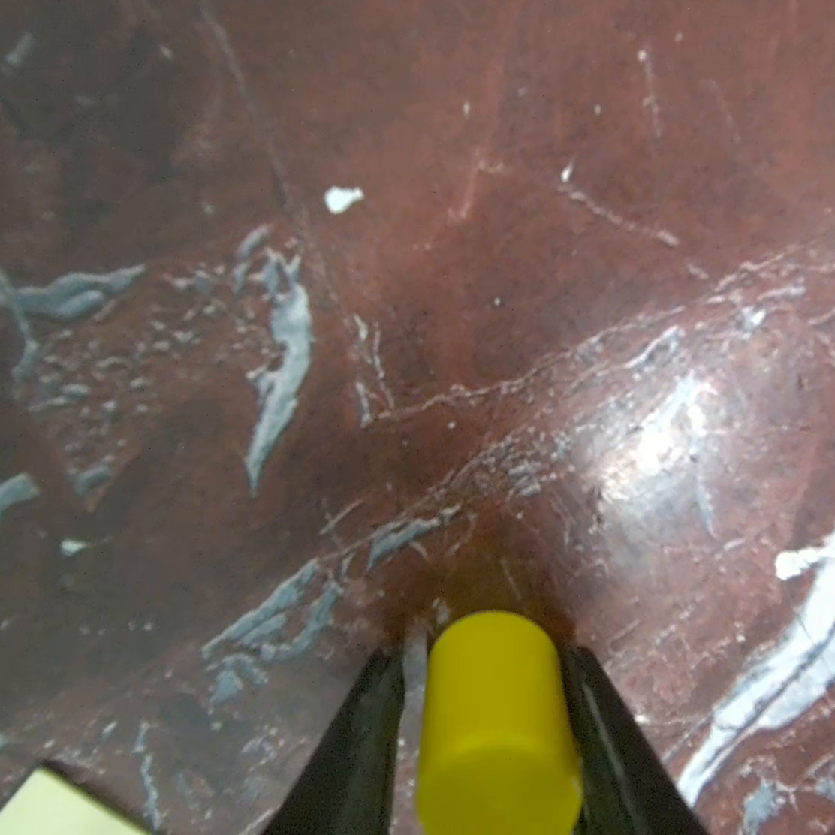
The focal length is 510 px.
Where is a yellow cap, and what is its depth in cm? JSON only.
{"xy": [498, 773], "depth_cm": 7.4}
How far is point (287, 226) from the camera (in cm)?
7.8
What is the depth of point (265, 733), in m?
0.101
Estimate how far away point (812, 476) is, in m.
0.092
